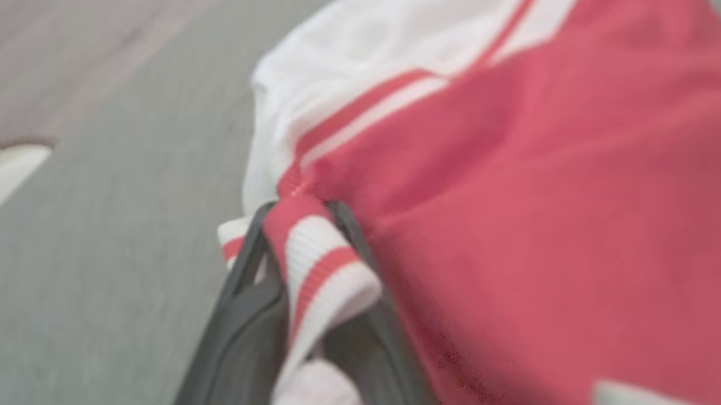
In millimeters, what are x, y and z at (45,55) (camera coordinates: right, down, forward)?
(-609, -285, 926)

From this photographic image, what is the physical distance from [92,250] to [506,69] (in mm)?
145

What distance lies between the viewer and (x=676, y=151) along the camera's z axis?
5.17 inches

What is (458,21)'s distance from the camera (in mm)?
168

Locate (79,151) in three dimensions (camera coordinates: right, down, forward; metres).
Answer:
(-0.118, -0.021, 0.205)

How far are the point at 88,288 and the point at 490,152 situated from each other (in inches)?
5.17

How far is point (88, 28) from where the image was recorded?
985mm

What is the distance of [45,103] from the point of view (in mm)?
832

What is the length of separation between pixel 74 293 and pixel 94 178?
0.054 metres

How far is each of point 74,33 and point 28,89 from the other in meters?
0.178

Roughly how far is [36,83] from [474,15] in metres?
0.957

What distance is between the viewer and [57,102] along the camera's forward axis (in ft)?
2.739

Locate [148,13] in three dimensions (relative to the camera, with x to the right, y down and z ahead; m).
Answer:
(-0.436, -0.391, 1.006)

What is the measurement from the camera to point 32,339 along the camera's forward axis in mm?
148

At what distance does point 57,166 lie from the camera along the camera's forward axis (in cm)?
19.9

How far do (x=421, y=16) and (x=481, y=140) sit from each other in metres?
0.059

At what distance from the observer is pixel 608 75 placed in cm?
14.0

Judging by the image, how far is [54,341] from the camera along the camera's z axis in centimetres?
14.8
